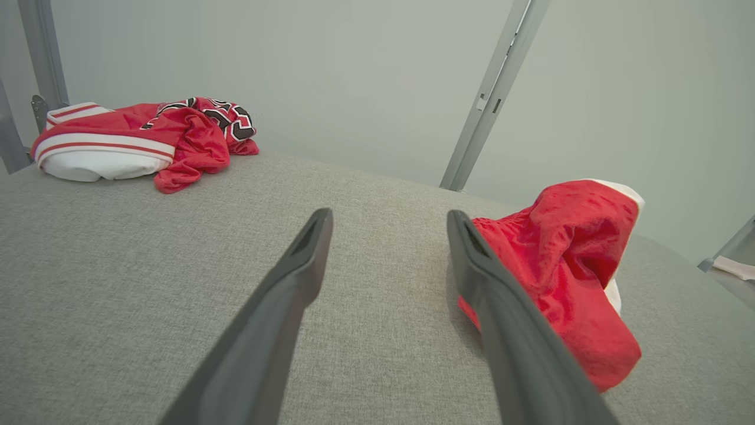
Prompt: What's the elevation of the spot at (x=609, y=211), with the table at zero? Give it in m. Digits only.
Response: 0.119

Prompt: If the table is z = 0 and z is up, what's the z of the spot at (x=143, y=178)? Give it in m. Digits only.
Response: 0.000

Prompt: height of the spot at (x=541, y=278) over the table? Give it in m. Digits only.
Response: 0.072

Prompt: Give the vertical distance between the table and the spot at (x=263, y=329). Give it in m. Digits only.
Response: 0.134

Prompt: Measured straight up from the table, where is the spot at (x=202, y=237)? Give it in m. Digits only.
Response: 0.000

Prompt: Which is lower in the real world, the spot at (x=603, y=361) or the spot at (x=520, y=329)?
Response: spot at (x=603, y=361)

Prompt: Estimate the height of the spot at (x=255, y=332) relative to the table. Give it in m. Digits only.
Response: 0.135

